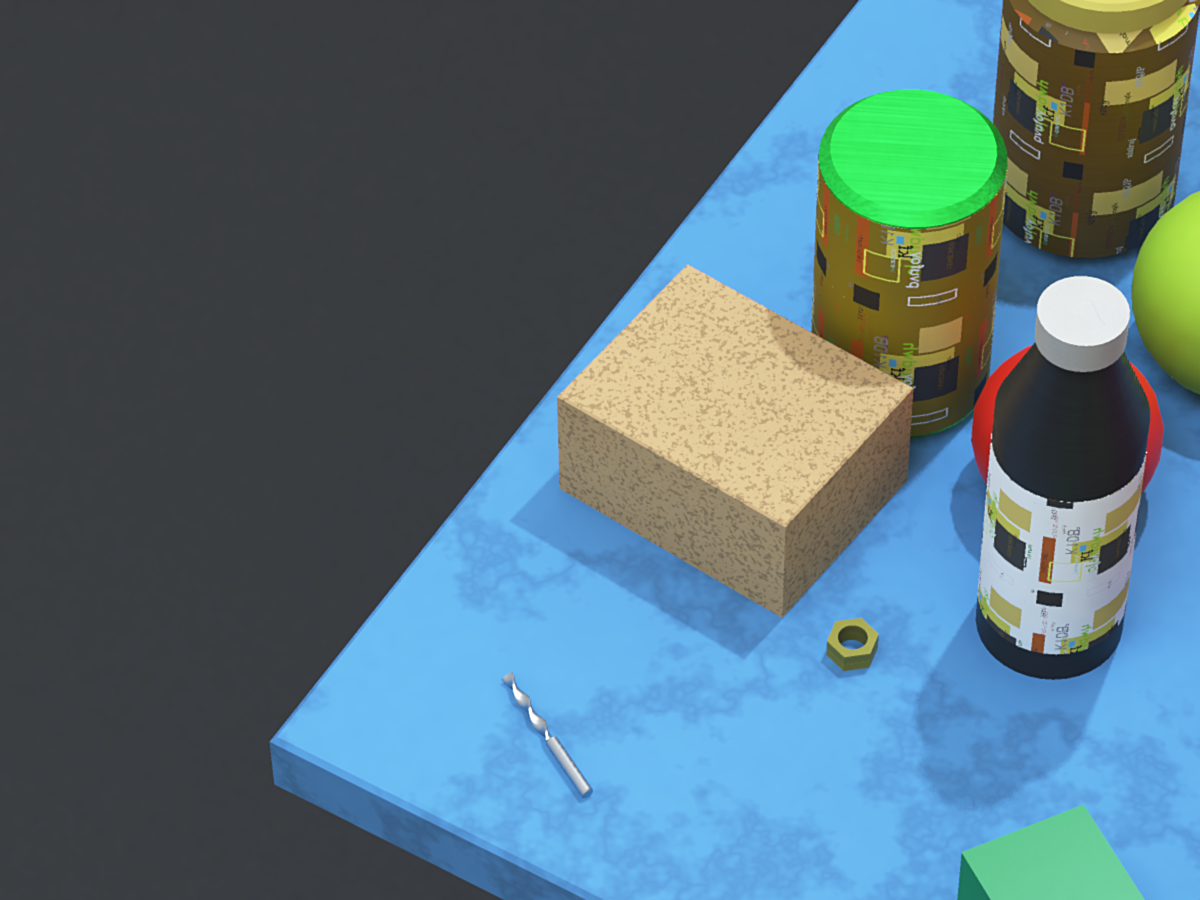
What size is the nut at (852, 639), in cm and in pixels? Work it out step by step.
Real size ≈ 1.8 cm
Edges: (852, 619), (852, 669)
Size in the image = 669 − 619 = 50 px
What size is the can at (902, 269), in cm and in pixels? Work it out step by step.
Real size ≈ 10.4 cm
Edges: (894, 377), (918, 89)
Size in the image = √((918 − 894)² + (377 − 89)²) = 289 px
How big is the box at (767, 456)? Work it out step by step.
Real size ≈ 11.5 cm
Edges: (596, 357), (872, 517)
Size in the image = √((872 − 596)² + (517 − 357)²) = 319 px
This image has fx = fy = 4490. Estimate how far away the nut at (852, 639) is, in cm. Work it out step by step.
Depth = focal length × real size ÷ size in the image = 4490 × 1.8 ÷ 50 = 161.6 cm
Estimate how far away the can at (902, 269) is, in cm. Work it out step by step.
Depth = focal length × real size ÷ size in the image = 4490 × 10.4 ÷ 289 = 161.6 cm
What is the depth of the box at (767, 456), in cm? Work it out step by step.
Depth = focal length × real size ÷ size in the image = 4490 × 11.5 ÷ 319 = 161.9 cm
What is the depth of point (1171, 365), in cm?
162.2
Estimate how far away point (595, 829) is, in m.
1.532
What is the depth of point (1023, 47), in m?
1.623
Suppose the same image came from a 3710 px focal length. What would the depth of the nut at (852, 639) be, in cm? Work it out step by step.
Depth = focal length × real size ÷ size in the image = 3710 × 1.8 ÷ 50 = 133.6 cm
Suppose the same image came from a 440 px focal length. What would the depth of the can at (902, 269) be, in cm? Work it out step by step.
Depth = focal length × real size ÷ size in the image = 440 × 10.4 ÷ 289 = 15.8 cm
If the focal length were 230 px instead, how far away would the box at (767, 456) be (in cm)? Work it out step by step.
Depth = focal length × real size ÷ size in the image = 230 × 11.5 ÷ 319 = 8.3 cm
